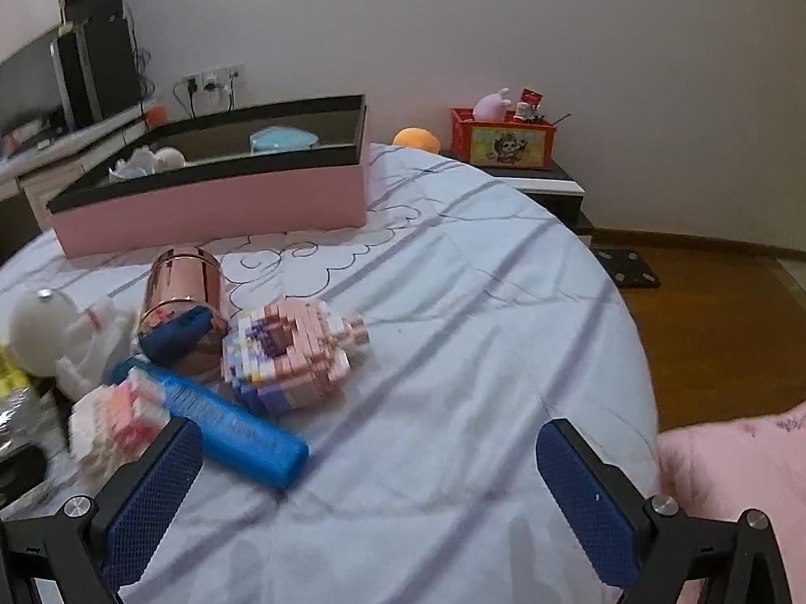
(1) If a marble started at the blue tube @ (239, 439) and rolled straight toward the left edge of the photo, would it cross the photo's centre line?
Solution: no
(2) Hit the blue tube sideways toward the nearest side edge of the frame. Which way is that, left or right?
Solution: left
